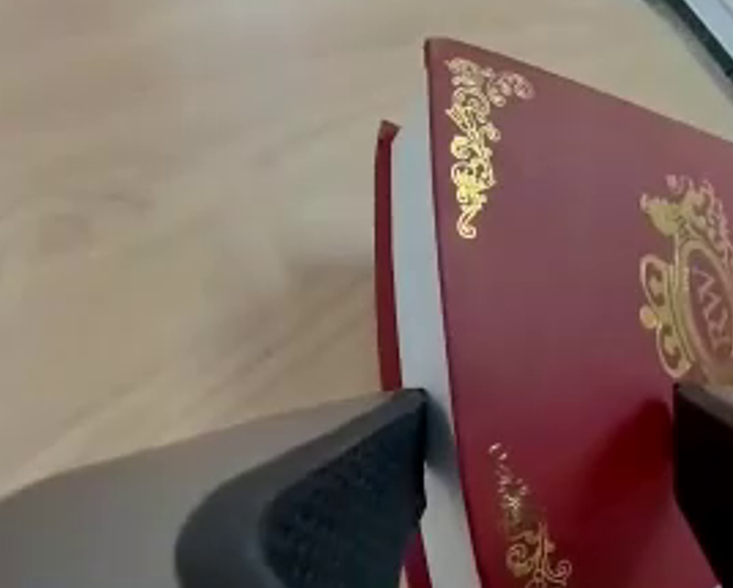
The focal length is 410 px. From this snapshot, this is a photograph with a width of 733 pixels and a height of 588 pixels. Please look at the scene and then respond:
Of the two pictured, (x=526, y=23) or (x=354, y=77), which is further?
(x=526, y=23)

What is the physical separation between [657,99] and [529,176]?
40.7 centimetres

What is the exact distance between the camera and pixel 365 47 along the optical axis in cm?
24.2

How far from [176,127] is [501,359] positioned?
0.19m

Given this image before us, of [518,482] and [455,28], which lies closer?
[518,482]

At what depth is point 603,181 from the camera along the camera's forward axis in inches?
3.58

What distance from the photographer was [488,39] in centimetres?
28.0

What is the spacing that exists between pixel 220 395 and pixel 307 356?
3.8cm

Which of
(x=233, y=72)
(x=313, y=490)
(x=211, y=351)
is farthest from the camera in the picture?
(x=233, y=72)

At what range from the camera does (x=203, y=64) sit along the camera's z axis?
0.21m

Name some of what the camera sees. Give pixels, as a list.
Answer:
- tabletop (83, 198)
- book (630, 332)

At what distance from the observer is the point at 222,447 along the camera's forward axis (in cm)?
7.2

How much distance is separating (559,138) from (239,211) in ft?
0.49

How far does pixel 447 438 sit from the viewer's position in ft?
0.27

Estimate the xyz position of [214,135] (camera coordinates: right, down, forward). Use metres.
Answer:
(-0.077, -0.072, 0.203)

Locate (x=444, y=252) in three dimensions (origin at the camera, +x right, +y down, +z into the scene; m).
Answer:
(0.016, -0.008, 0.087)

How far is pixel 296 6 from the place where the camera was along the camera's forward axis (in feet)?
0.78

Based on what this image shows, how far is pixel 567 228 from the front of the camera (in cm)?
8.9
